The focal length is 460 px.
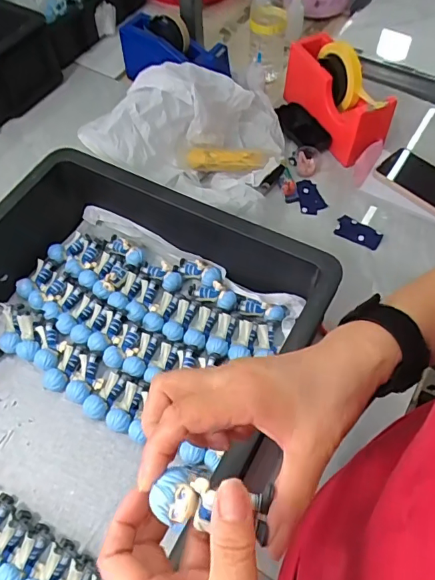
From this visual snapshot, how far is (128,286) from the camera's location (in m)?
0.596

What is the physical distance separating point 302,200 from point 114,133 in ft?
0.897

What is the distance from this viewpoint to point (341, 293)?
0.600 metres

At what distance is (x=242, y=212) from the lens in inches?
24.02

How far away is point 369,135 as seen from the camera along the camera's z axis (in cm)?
62.5

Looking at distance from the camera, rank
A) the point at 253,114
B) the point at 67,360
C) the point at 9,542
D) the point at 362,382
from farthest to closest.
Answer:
the point at 253,114 → the point at 67,360 → the point at 9,542 → the point at 362,382

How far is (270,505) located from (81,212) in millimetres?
522

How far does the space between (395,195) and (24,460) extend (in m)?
0.558

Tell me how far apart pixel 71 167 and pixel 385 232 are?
423 mm

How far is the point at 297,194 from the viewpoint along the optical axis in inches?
25.53

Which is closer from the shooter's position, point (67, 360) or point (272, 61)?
point (67, 360)

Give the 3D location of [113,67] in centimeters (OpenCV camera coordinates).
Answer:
(-18.4, -39.4, 81.9)

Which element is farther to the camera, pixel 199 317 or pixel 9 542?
pixel 199 317

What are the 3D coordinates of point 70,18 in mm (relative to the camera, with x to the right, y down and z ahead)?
(-261, -483, 823)

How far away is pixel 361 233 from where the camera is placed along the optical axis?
619 millimetres

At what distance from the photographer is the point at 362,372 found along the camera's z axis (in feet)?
0.880

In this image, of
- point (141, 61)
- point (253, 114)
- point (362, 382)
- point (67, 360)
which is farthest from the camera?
point (141, 61)

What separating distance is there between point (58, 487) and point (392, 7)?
0.798m

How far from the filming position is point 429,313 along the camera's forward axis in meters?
0.321

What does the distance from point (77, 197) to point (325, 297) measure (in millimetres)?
364

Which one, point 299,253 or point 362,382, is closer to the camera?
point 362,382

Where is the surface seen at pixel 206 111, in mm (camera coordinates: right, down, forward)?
(-15, -248, 642)

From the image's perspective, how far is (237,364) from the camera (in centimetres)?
26.6
